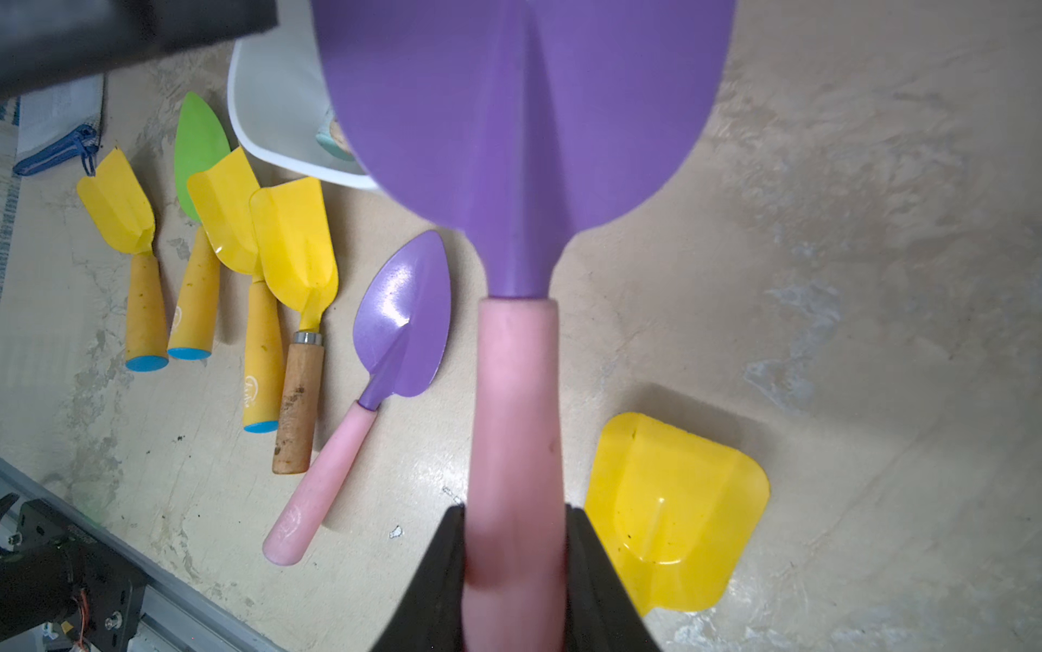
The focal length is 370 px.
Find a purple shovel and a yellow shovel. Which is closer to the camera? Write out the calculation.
Purple shovel: pixel (407, 302), depth ~ 24.5 cm
Yellow shovel: pixel (110, 193), depth ~ 34.2 cm
Comparison: 24.5 < 34.2
Answer: purple shovel
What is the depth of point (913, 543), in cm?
16.0
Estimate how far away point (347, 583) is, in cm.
25.6
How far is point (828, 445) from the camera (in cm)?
17.2
